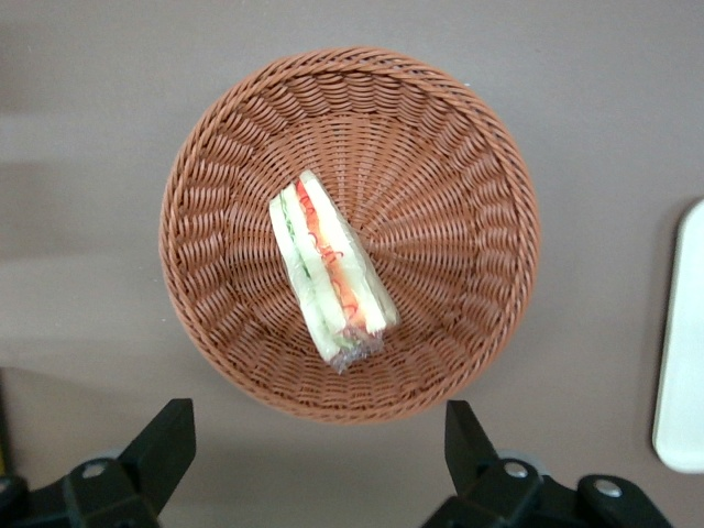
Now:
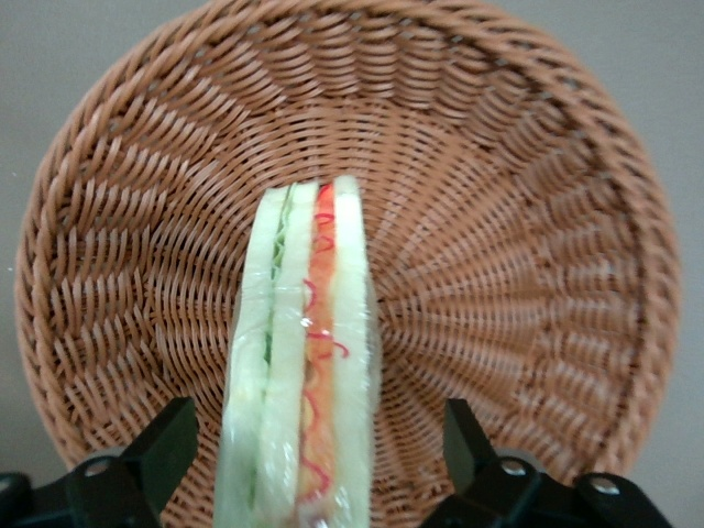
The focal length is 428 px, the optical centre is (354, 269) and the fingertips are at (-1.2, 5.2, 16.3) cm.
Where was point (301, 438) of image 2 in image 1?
[338, 298]
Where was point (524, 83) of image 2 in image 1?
[421, 91]
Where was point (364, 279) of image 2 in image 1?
[337, 218]
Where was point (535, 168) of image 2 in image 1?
[443, 135]
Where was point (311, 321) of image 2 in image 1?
[320, 250]
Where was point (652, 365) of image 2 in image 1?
[527, 232]
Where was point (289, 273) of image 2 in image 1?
[300, 234]
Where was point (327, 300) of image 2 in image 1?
[322, 236]
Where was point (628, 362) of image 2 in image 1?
[516, 238]
